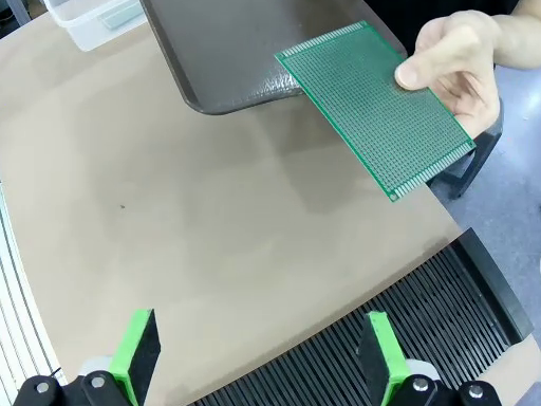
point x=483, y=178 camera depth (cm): 154
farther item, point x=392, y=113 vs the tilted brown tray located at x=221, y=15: tilted brown tray located at x=221, y=15
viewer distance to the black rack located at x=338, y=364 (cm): 43
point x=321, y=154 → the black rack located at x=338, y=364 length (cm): 31
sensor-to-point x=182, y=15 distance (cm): 43
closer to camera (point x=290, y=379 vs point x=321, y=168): point x=290, y=379
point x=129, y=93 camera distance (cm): 63
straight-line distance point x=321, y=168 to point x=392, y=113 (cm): 32
